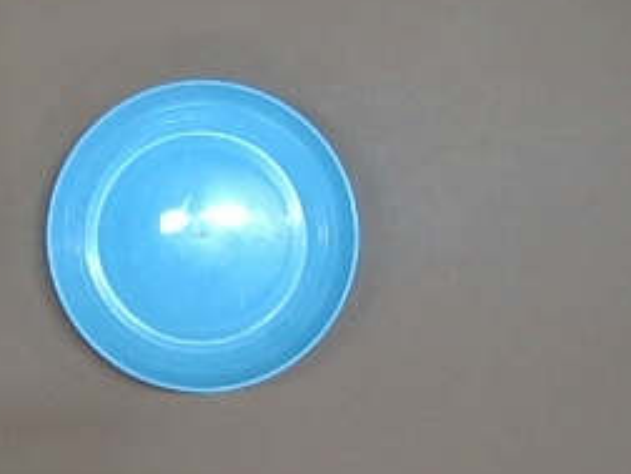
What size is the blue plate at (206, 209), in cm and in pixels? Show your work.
True span ≈ 20.1 cm
Edges: (204, 81), (204, 392)
Apparent span = 392 - 81 = 311 px
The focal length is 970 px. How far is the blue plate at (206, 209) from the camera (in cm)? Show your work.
Distance from the camera = focal length × true span / apparent span = 970 × 20.1 / 311 = 62.7 cm
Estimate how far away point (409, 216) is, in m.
0.65
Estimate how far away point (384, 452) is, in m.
0.64
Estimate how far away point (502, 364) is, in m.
0.64
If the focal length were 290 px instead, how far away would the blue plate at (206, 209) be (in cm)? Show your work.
Distance from the camera = focal length × true span / apparent span = 290 × 20.1 / 311 = 18.7 cm
